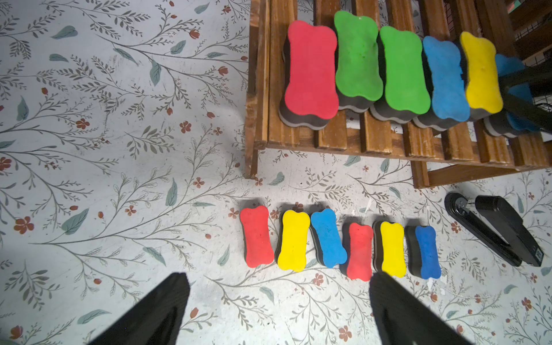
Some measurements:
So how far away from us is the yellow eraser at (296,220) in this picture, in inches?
The depth is 10 in.
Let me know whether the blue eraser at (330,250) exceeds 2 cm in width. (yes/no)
yes
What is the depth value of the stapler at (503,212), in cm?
27 cm, roughly.
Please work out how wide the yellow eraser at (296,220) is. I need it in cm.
3 cm, roughly.
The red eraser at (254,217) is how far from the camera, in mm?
The depth is 251 mm.
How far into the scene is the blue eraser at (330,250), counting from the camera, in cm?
It's about 26 cm away.
